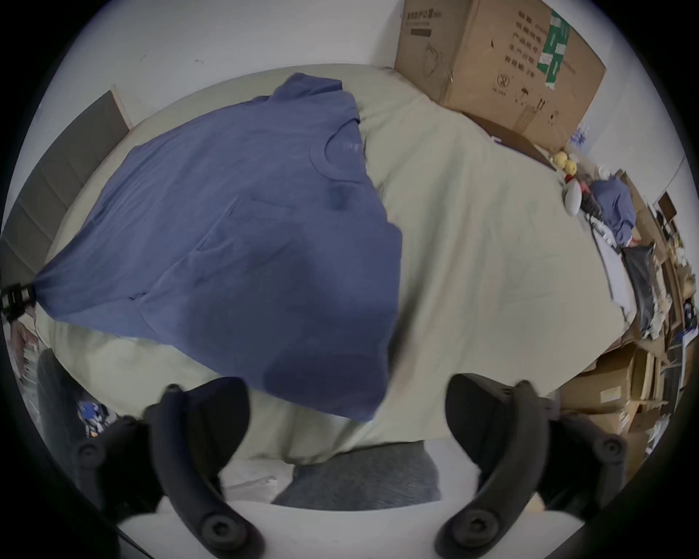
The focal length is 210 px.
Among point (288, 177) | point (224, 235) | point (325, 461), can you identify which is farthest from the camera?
point (288, 177)

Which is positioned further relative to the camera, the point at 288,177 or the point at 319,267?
the point at 288,177

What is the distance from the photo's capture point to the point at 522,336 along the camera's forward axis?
0.465 feet

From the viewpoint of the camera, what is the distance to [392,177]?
0.20 m

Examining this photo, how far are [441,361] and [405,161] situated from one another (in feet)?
0.71

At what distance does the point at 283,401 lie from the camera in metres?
0.12

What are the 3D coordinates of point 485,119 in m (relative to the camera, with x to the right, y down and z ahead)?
(0.368, -0.435, 0.366)

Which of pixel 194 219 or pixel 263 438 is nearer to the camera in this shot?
pixel 263 438

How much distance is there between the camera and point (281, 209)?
159mm

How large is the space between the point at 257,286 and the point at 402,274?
0.11 meters

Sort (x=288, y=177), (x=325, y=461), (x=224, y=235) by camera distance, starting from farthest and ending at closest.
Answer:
1. (x=288, y=177)
2. (x=224, y=235)
3. (x=325, y=461)

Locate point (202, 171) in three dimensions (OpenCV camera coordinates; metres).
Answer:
(-0.167, -0.124, 0.176)

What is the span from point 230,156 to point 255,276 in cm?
16.6

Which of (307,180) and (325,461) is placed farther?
(307,180)

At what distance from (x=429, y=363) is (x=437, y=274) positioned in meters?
0.07

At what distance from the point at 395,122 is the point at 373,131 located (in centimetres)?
6.1

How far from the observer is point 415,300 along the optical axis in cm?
14.9

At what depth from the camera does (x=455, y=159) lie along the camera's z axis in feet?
0.76

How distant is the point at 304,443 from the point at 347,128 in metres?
0.34

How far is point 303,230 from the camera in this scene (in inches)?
6.06

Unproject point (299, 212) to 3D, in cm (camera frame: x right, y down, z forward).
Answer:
(-4.2, -5.6, 16.4)

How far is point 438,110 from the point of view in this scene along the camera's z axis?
1.079 feet

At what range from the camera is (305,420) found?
116 millimetres
